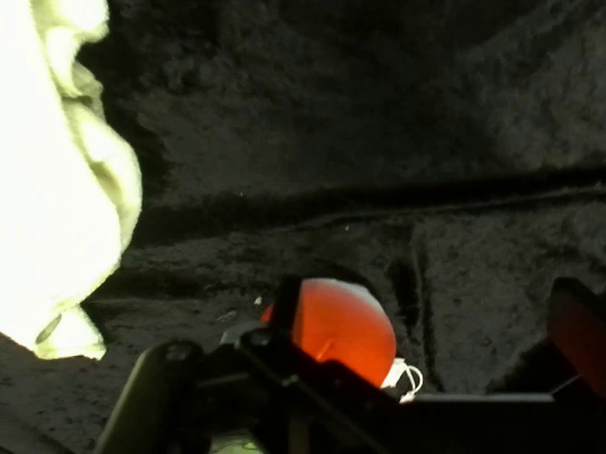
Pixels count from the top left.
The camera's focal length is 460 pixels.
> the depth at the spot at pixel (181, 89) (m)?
0.236 m
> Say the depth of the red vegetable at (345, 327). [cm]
23.4 cm
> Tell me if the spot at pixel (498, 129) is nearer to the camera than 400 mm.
yes
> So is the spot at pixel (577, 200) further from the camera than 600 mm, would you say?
no
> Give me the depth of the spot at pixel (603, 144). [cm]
24.4 cm
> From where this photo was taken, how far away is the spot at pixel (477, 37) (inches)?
8.8 in
